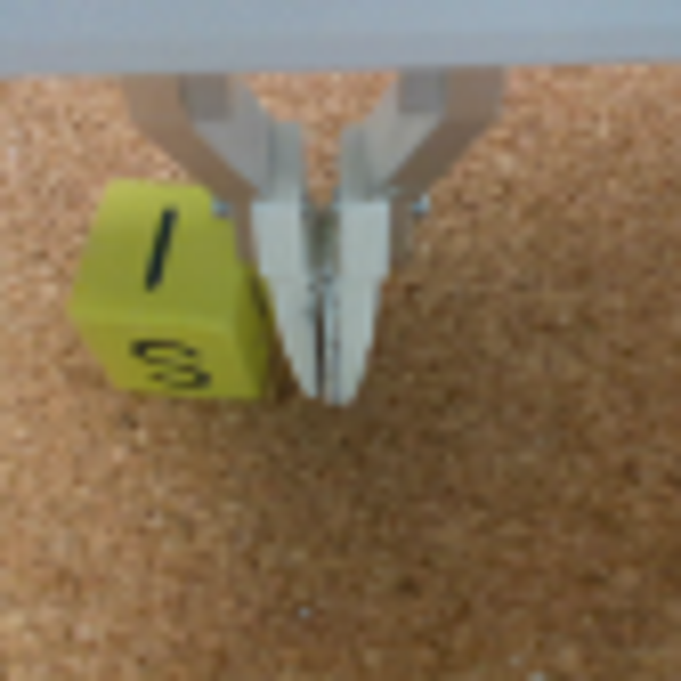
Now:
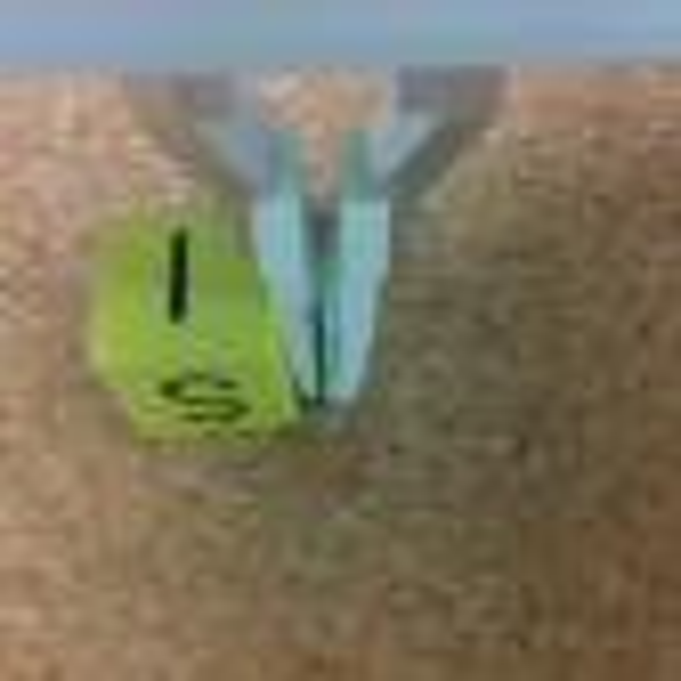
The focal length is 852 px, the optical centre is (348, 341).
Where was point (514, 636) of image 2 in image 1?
[249, 557]
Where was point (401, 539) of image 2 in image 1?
[163, 471]
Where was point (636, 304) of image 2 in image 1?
[409, 269]
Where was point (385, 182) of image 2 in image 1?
moved
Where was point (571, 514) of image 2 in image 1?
[318, 453]
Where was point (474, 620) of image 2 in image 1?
[216, 543]
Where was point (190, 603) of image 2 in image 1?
out of view
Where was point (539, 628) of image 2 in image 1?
[272, 551]
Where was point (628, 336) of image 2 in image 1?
[397, 298]
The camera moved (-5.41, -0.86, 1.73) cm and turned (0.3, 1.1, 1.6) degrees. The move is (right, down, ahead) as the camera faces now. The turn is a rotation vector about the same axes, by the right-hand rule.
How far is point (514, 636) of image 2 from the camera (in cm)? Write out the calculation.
In image 1: (249, 557)
Lens distortion: small
Without the rotation = (249, 557) rotated by (-0.3, -1.1, -1.6) degrees = (238, 565)
Shift in x = 238 − 514 = -276 px
Pixels from centre = 238 − 348 = -110 px
Depth = (focal length × move right − pixels from centre × move ahead) / shift = (852 × (-5.41) − (-110) × 1.73) / (-276) = (-4609.32 − (-190.3)) / (-276) = -4419.02 / (-276) = 16.0 cm
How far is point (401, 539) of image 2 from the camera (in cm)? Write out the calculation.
In image 1: (163, 471)
Lens distortion: small
Without the rotation = (163, 471) rotated by (-0.3, -1.1, -1.6) degrees = (149, 482)
Shift in x = 149 − 401 = -252 px
Pixels from centre = 149 − 348 = -199 px
Depth = (focal length × move right − pixels from centre × move ahead) / shift = (852 × (-5.41) − (-199) × 1.73) / (-252) = (-4609.32 − (-344.27)) / (-252) = -4265.05 / (-252) = 16.9 cm
